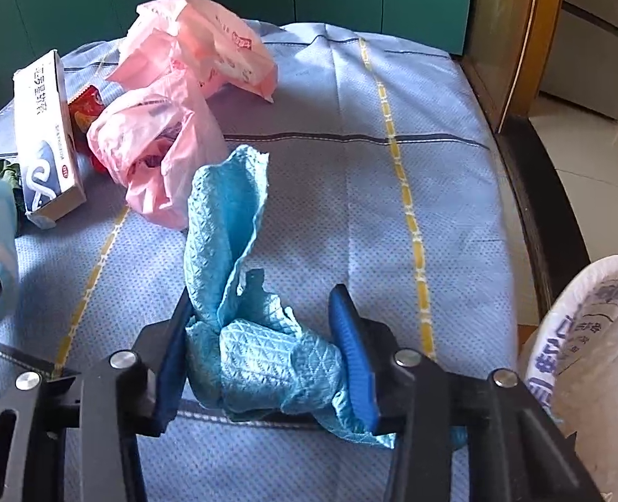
> If I'm looking through this camera, how far away is the spot at [115, 124], in mm?
130
> If I'm looking through this camera, how far away is the spot at [257, 439], in mm?
111
> If I'm looking through this camera, how far away is the spot at [229, 98], in mm?
246
> If I'm looking through this camera, how far away is the spot at [135, 282], in mm?
148
> If I'm looking through this camera, how far away is the spot at [8, 311], in mm?
116
> If I'm looking through this camera, how far away is the spot at [511, 358], in mm?
129
